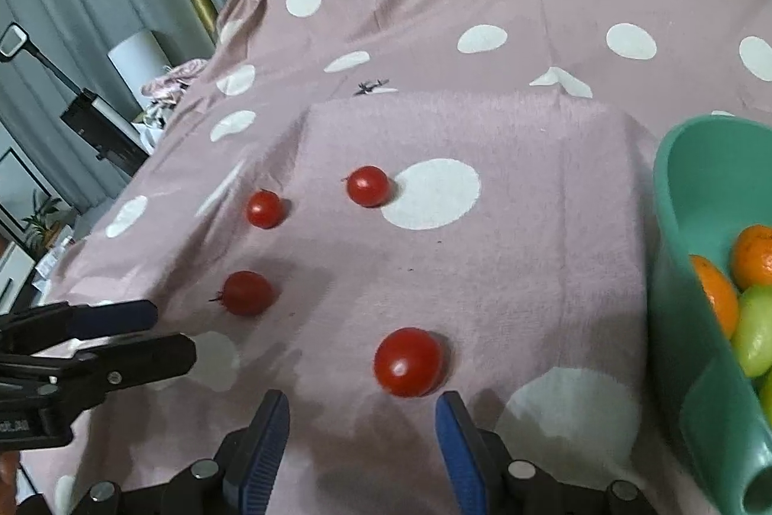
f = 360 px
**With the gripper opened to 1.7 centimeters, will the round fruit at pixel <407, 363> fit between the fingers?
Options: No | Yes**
No

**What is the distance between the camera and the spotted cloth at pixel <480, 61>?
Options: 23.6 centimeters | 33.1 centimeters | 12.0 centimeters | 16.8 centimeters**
33.1 centimeters

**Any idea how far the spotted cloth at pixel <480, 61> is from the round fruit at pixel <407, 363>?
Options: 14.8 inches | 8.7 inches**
14.8 inches

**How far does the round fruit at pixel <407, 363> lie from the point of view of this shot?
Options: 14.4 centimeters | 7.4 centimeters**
14.4 centimeters

